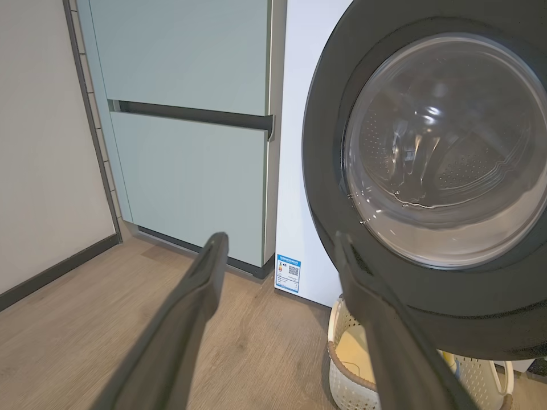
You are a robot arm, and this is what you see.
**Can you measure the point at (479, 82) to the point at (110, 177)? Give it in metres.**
Roughly 1.030 m.

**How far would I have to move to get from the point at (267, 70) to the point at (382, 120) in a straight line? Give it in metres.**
Estimated: 0.234 m.

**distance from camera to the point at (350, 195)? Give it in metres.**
I'd estimate 0.547 m.

